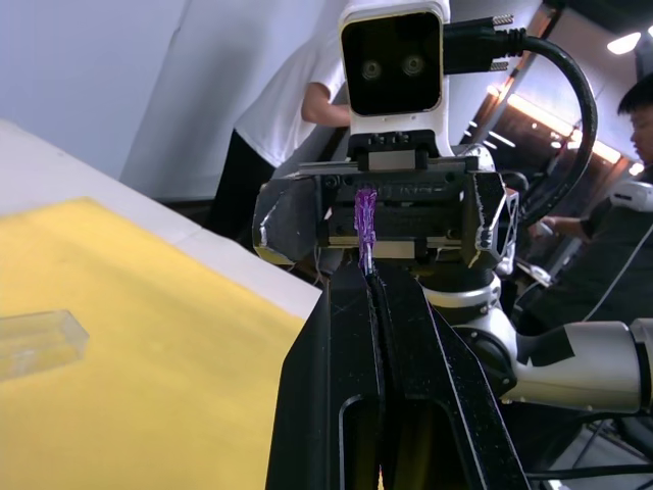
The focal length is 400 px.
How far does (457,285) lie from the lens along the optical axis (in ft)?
0.964

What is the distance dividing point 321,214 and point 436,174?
51mm

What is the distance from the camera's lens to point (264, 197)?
0.467ft

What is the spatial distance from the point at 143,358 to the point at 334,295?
318 mm

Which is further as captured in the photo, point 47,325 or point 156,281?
point 156,281

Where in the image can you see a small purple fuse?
(363, 219)

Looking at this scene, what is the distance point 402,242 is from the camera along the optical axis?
0.539 ft

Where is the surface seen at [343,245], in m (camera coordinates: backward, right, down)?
(-0.174, 0.007, 0.000)

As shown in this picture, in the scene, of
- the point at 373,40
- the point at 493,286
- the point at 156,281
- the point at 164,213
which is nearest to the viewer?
the point at 373,40

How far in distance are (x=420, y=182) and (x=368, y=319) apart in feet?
0.355

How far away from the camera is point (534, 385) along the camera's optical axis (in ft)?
1.015

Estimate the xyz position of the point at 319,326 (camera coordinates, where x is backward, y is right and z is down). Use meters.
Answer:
(-0.070, -0.001, 0.014)

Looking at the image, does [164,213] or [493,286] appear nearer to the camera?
[493,286]

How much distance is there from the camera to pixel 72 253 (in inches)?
17.37

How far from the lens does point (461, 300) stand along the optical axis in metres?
0.295

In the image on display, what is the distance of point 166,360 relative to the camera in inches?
13.83

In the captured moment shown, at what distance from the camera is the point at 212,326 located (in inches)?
17.18

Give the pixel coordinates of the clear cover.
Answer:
(36, 342)

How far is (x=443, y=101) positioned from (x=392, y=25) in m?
0.039
